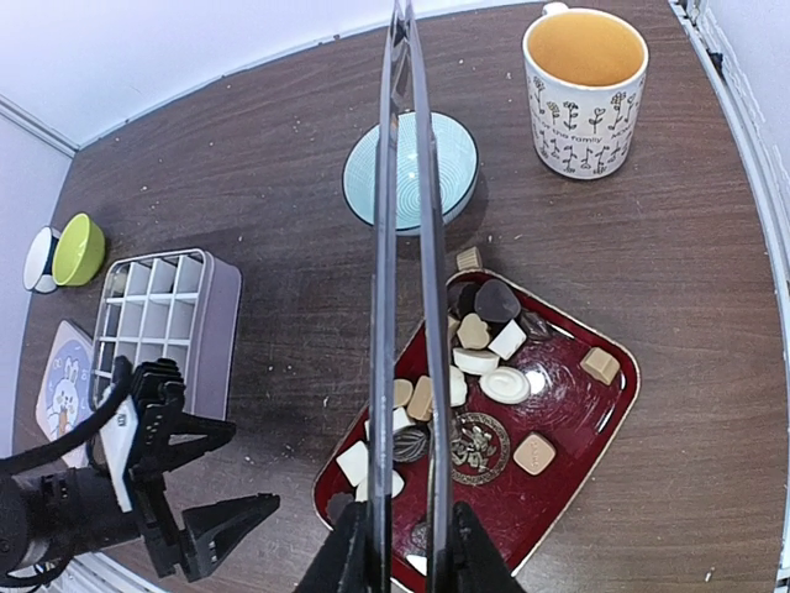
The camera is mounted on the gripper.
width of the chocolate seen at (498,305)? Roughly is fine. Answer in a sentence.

The real width of the chocolate seen at (498,305) is roughly 3 cm.

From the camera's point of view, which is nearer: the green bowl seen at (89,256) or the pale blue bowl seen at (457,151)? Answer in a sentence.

Of the green bowl seen at (89,256) and the pale blue bowl seen at (457,151), the shallower in depth is the pale blue bowl.

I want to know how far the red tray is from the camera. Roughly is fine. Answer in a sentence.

The z-distance from the camera to the red tray is 28 cm.

